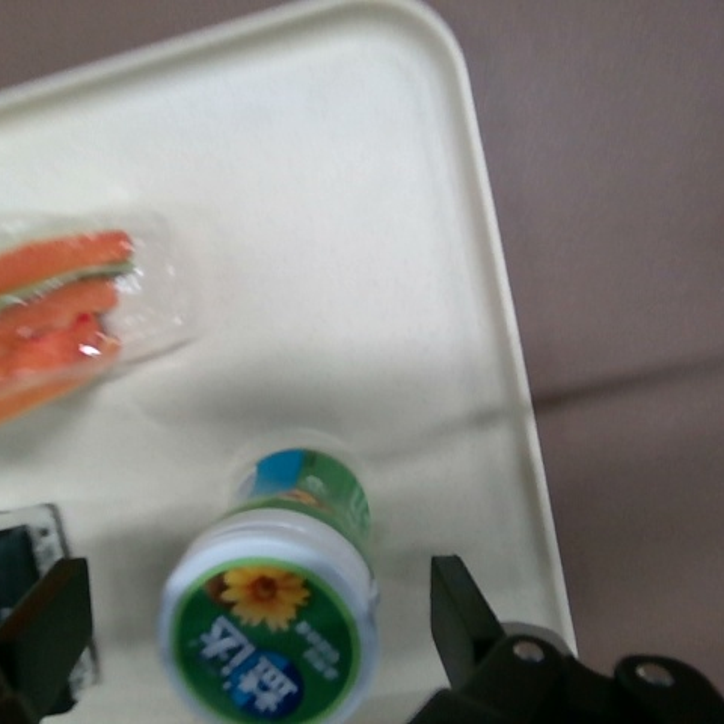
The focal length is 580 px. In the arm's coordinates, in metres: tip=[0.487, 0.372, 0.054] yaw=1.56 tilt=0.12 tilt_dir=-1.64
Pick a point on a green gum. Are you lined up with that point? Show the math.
Green gum: at (270, 613)
Spot straight below the gripper: (265, 562)
Gap right in the image ≈ 0.004 m
Gap up in the image ≈ -0.004 m
Image right, in the arm's axes = (cos(yaw), sin(yaw)) = (cos(1.56), sin(1.56)) = (0.011, 1.000)
Image up, in the arm's axes = (-sin(yaw), cos(yaw)) = (-1.000, 0.011)
Move = gap right × image right + gap up × image up = 0.004 × (0.011, 1.000) + (-0.004) × (-1.000, 0.011) = (0.004, 0.004) m
New position = tip + move = (0.487, 0.372) + (0.004, 0.004) = (0.491, 0.376) m
Distance to move = √(0.004² + 0.004²) = 0.006 m
Lined up (within 0.02 m)? 0.006 < 0.02, so yes
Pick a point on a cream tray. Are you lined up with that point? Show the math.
Cream tray: at (417, 227)
Spot straight below the gripper: (265, 562)
Gap right in the image ≈ 0.043 m
Gap up in the image ≈ 0.093 m
Image right, in the arm's axes = (cos(yaw), sin(yaw)) = (cos(1.56), sin(1.56)) = (0.011, 1.000)
Image up, in the arm's axes = (-sin(yaw), cos(yaw)) = (-1.000, 0.011)
Move = gap right × image right + gap up × image up = 0.043 × (0.011, 1.000) + 0.093 × (-1.000, 0.011) = (-0.093, 0.044) m
New position = tip + move = (0.487, 0.372) + (-0.093, 0.044) = (0.394, 0.416) m
Distance to move = √((-0.093)² + 0.044²) = 0.103 m
Lined up (within 0.02 m)? 0.103 ≥ 0.02, so no
